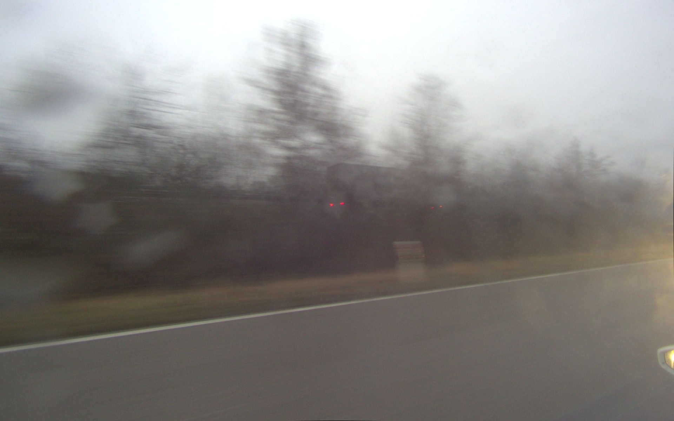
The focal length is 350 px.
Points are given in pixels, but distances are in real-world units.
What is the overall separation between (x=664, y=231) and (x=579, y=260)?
2138 cm

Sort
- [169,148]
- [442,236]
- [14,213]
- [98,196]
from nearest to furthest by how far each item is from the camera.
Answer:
[14,213] < [98,196] < [169,148] < [442,236]

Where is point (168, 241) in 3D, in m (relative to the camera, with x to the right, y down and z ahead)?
(-4.19, 0.66, 8.46)

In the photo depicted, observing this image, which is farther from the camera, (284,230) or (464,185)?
(464,185)

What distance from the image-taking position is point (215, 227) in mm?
9246

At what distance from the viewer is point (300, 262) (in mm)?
10570

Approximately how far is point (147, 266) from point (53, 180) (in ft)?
9.56

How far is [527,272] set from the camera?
923 cm

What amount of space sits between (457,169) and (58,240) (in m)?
13.2

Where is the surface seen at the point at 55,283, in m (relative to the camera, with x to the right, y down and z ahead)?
(-6.37, 1.52, 7.74)

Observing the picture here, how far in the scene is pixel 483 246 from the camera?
14.7 meters

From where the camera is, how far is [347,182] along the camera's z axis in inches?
454

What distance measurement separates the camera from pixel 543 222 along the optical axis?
17.4 metres

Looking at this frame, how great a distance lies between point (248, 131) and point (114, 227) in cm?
444

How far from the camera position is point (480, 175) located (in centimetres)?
1538

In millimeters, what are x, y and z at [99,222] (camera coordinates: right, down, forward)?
(-5850, 235, 8412)

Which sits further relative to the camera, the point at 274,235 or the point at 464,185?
the point at 464,185

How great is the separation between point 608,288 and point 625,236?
16.8 metres

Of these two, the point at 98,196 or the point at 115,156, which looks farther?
the point at 115,156

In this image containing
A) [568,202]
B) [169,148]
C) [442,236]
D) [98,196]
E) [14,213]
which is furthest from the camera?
[568,202]

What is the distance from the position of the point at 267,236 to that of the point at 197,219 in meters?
2.02

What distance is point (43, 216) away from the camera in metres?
7.76

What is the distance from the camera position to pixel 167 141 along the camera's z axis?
1169cm
